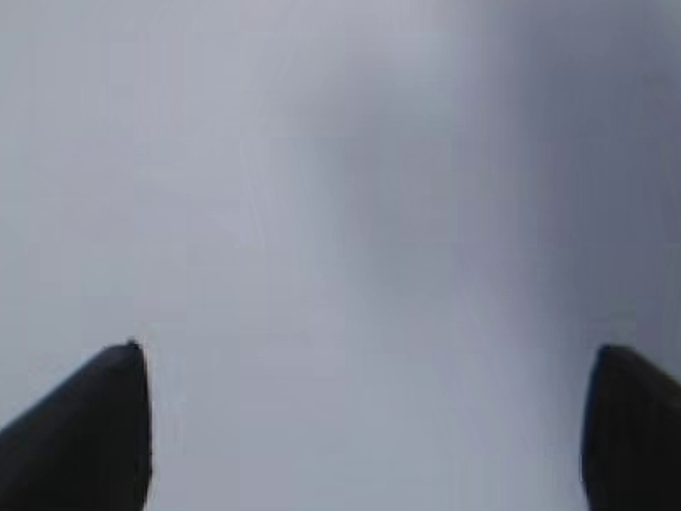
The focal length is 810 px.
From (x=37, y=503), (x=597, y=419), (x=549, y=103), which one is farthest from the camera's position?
(x=549, y=103)

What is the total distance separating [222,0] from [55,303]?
115mm

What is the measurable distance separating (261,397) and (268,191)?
7.2cm

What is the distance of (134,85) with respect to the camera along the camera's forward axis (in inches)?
9.61

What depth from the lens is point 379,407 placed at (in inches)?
10.80

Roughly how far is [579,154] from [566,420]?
3.49 inches

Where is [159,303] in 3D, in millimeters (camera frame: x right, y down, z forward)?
(-59, 15, 269)

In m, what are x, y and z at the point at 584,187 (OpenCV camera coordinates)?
(0.073, -0.020, 0.243)

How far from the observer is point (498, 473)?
0.915ft

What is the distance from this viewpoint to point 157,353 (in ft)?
0.902

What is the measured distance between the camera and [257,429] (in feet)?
0.923

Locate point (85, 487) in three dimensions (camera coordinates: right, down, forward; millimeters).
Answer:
(-30, 27, 99)

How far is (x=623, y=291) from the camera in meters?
0.253

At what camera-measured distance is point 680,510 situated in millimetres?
91

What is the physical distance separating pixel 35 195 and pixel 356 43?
11.3cm

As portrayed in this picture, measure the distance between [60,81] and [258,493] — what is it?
153 millimetres

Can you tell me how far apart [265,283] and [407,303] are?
1.81 inches

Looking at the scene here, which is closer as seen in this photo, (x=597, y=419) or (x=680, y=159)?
(x=597, y=419)

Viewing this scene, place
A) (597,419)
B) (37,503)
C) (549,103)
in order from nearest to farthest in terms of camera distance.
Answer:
(37,503) → (597,419) → (549,103)

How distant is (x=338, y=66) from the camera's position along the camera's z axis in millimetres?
237

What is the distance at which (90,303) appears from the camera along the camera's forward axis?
27.1 centimetres

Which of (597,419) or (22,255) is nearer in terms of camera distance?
(597,419)

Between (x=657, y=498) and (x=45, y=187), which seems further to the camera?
(x=45, y=187)
